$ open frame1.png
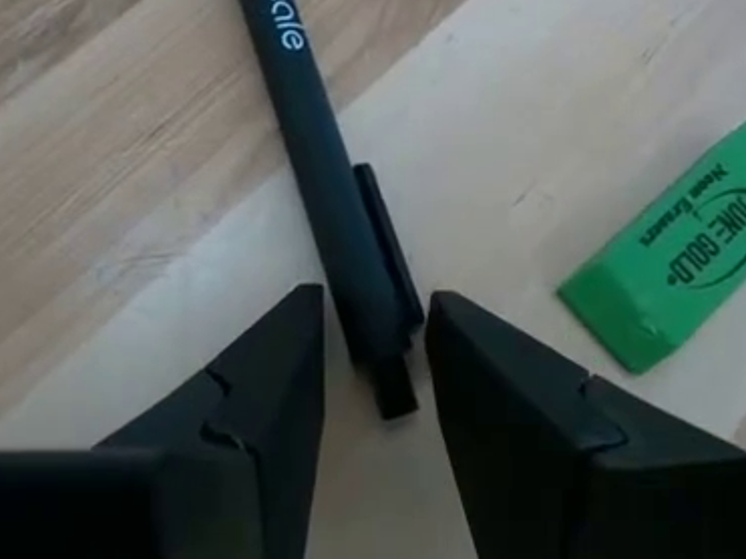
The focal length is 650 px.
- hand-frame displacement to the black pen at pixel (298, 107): left: 1 centimeter, up: 3 centimeters, forward: 2 centimeters
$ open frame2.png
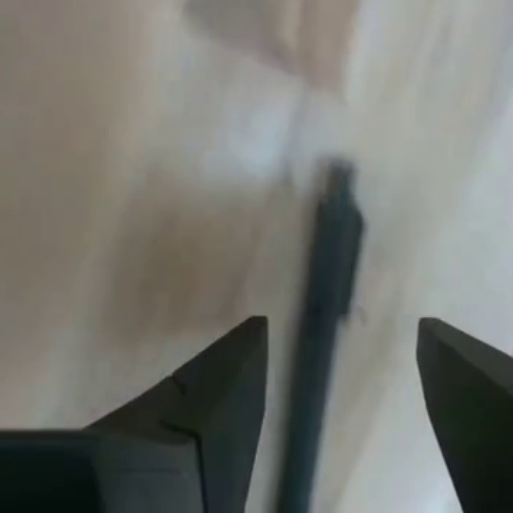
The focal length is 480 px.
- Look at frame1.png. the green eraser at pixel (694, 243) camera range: 11 centimeters
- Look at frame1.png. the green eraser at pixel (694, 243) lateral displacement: right: 5 centimeters
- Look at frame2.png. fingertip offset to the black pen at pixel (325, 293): left: 0 centimeters, up: 0 centimeters, forward: 2 centimeters
